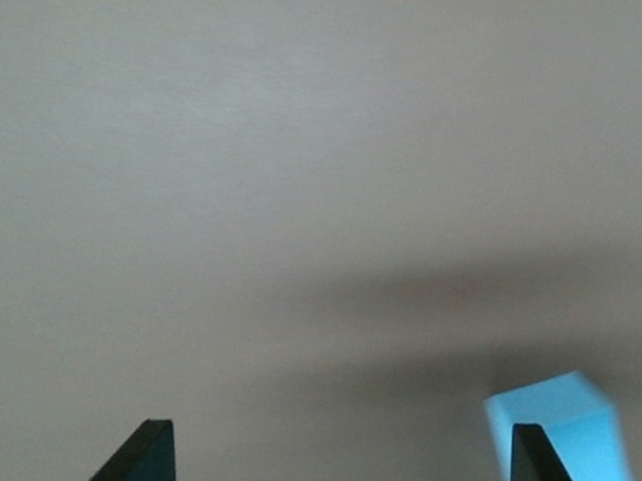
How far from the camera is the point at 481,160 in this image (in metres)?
0.346

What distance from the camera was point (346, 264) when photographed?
0.361 metres

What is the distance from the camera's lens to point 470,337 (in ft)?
1.191

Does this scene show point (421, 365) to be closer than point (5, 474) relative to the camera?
Yes

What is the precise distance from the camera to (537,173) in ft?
1.134

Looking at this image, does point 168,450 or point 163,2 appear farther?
point 163,2

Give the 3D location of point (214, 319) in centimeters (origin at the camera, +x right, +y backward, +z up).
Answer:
(-6.6, -37.0, -4.9)

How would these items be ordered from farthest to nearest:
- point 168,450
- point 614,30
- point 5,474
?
point 5,474 → point 614,30 → point 168,450

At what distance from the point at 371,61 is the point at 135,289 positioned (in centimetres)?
20.3

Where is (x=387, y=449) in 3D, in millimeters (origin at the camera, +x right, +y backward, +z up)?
(44, -376, -136)

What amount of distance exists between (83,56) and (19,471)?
265 millimetres

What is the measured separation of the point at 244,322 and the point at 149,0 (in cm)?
20.3

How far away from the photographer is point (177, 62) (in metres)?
0.349

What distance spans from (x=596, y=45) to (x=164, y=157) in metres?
0.274

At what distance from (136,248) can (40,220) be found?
6.0 cm

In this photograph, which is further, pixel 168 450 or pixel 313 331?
pixel 313 331

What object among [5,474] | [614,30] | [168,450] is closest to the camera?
[168,450]

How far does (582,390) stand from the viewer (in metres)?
0.341

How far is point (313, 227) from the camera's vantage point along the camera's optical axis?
0.358m

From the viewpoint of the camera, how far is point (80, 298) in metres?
0.373

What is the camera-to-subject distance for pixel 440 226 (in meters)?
0.354

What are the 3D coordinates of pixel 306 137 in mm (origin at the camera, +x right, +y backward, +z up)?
(-8, -350, 63)

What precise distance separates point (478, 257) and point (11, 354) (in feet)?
0.985
